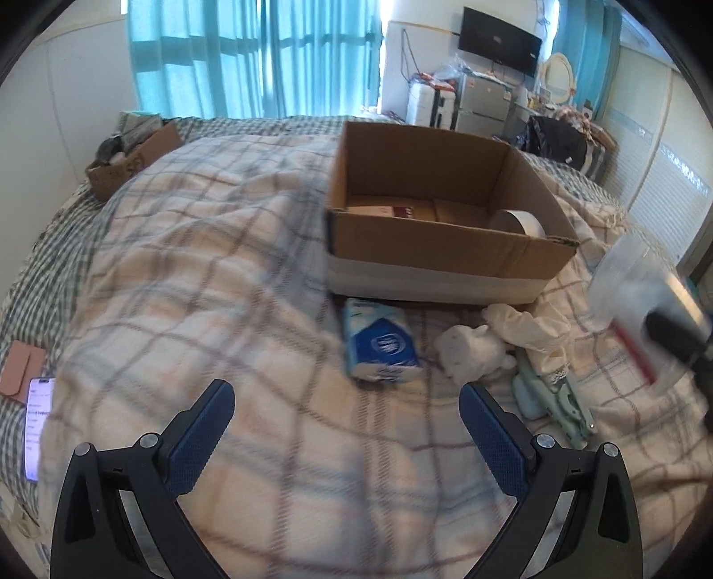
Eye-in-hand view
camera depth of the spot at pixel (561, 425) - 6 in
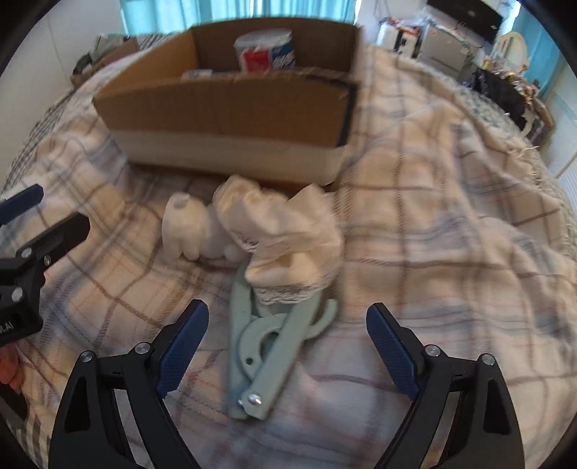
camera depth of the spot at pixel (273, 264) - 5 in
